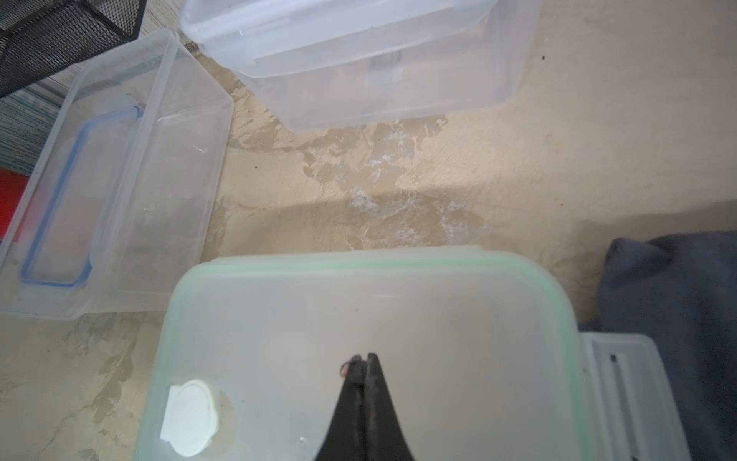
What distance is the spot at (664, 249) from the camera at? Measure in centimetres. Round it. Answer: about 14 centimetres
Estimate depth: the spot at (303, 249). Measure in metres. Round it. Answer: about 0.23 metres
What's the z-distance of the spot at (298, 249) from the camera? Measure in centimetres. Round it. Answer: about 24 centimetres
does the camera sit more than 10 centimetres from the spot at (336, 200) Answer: yes
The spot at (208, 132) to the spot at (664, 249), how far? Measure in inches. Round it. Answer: about 15 inches
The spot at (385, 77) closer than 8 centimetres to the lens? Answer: no
